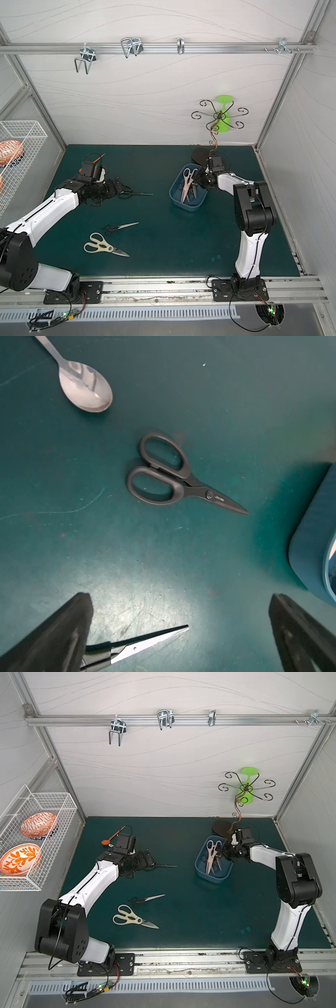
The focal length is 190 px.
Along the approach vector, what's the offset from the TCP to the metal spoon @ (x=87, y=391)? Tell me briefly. 12.3 cm forward.
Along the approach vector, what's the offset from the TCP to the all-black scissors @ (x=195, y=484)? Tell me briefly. 14.5 cm forward.
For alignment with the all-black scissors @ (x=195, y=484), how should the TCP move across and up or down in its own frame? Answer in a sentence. That's 1.6 cm to the right and 0.2 cm up.
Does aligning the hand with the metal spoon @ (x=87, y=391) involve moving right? no
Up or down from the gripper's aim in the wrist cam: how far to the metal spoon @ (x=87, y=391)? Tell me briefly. Should be 9.2 cm up.
